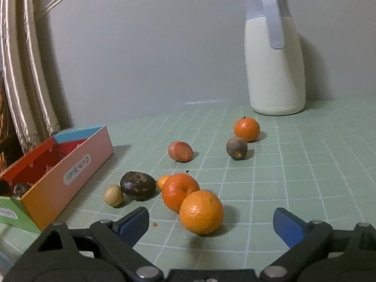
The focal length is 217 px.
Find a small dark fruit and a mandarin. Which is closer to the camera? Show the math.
Small dark fruit: pixel (237, 148), depth: about 28.9 cm
Mandarin: pixel (246, 128), depth: about 33.1 cm
Depths: 28.9 < 33.1
Answer: small dark fruit
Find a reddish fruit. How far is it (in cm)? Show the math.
Location: (180, 151)
Edge pixels: (168, 151), (193, 151)
Size in the image = 193 - 168 = 25 px
Real size: about 3.8 cm
Distance = focal length * real size / size in the image = 217 * 3.8 / 25 = 33.0 cm
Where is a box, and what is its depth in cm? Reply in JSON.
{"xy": [72, 170], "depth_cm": 27.5}
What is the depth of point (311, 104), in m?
0.48
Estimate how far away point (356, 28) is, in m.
0.39
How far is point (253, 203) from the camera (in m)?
0.22
